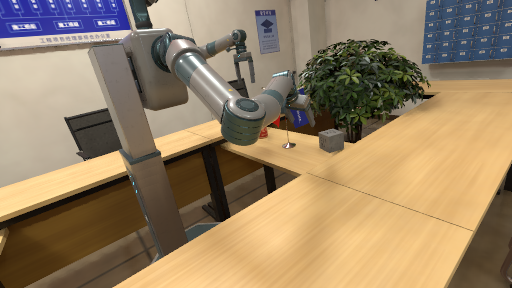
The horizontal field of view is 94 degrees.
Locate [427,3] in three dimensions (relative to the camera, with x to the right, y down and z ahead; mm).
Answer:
(1937, -1587, 2705)

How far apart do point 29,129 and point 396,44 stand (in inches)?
170.80

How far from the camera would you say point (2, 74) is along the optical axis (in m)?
2.071

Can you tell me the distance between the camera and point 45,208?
3.941ft

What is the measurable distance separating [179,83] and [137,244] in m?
1.533

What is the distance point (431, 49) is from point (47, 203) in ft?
12.339

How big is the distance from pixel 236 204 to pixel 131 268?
923mm

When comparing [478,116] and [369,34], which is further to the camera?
[369,34]

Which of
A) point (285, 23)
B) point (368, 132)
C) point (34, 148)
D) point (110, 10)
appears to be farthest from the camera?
point (285, 23)

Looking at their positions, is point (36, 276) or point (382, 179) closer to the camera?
point (382, 179)

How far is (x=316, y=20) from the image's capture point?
3.821 m

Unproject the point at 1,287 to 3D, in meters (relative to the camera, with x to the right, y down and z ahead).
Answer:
(-1.159, 0.653, 1.091)

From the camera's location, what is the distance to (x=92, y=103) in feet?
8.203

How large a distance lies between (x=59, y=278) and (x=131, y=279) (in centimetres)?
161.5

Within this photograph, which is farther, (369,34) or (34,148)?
(369,34)

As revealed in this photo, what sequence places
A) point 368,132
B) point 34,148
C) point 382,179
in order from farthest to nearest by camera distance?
point 368,132, point 34,148, point 382,179

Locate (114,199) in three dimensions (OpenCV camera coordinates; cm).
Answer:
(-85.4, 33.5, 144.6)

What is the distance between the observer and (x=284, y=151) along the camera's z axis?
4.835 feet

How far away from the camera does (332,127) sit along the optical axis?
269.8 cm

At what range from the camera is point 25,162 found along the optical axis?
2263mm

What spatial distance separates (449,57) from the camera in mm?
2712

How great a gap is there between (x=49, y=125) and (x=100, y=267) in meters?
1.509

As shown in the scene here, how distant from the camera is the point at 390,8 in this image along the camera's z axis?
3184mm
